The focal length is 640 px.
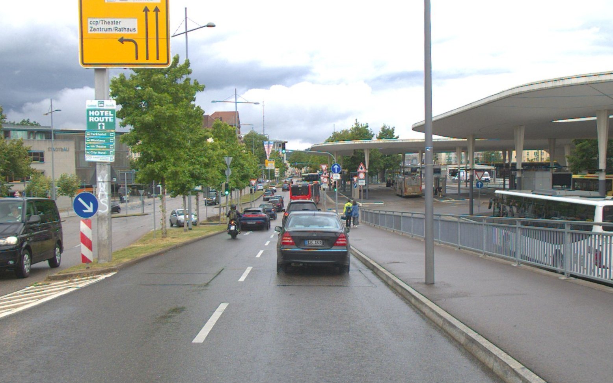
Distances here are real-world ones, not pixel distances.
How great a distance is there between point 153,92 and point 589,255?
61.3 ft

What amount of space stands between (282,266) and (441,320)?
602 centimetres

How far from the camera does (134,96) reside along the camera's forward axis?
1022 inches

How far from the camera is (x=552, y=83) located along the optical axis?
26.8m

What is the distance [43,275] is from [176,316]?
27.3ft

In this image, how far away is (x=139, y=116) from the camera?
26.3 meters

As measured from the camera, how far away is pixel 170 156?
87.8 ft

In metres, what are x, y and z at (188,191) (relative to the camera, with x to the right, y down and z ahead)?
(-6.69, 0.01, 36.20)

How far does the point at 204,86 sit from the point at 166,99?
181 cm

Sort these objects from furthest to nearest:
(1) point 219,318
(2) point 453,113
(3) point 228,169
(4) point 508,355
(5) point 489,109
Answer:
1. (3) point 228,169
2. (2) point 453,113
3. (5) point 489,109
4. (1) point 219,318
5. (4) point 508,355

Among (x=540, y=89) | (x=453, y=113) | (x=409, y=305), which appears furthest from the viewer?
(x=453, y=113)

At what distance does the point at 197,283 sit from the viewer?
12.5 metres

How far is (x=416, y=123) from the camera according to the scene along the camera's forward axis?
171ft

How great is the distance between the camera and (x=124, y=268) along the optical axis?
15.4 meters

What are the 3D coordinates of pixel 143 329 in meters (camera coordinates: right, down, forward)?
(-2.06, 1.66, 8.05)

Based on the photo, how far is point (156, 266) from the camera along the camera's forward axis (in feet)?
52.6

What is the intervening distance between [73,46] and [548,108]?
75.2 ft

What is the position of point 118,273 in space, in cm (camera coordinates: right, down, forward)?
(-432, 179, 1465)

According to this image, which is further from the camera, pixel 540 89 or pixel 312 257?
pixel 540 89

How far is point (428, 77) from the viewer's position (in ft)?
36.6

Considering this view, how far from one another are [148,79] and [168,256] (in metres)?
9.82

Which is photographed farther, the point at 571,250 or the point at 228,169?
the point at 228,169

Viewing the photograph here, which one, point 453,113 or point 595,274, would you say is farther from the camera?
point 453,113
